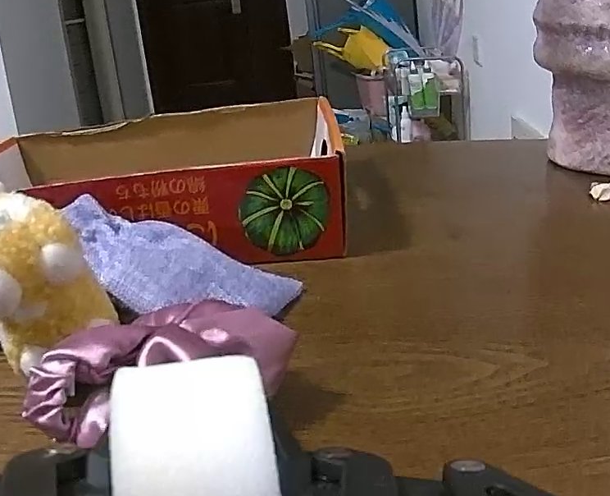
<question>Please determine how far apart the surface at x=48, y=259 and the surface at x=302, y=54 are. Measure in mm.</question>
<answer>Just about 4464 millimetres.</answer>
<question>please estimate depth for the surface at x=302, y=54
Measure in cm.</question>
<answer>Roughly 446.2 centimetres.</answer>
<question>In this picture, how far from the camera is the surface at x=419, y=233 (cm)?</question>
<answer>44.3 centimetres, roughly.</answer>
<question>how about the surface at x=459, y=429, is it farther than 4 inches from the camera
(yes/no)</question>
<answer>Yes</answer>
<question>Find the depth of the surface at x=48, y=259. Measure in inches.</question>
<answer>Roughly 9.6 inches from the viewpoint.</answer>
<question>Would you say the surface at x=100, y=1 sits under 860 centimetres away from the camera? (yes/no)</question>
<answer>Yes</answer>
